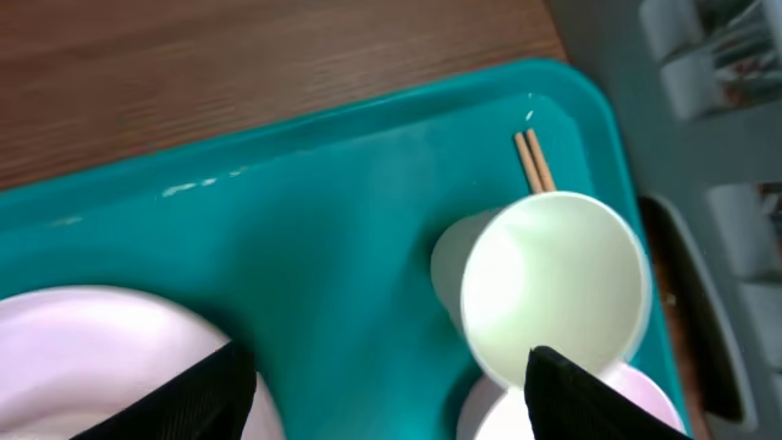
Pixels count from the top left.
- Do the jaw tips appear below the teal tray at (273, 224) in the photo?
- Yes.
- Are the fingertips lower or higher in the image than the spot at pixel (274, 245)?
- In the image, the fingertips appear lower than the spot at pixel (274, 245).
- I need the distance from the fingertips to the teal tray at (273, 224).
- Close to 14.4 cm.
